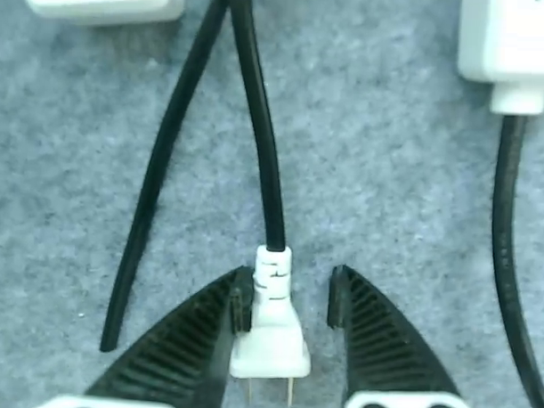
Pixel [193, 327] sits 98 mm from the camera.
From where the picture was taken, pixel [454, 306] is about 119 mm away.
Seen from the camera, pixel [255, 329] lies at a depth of 114 mm.
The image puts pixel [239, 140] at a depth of 111 mm.
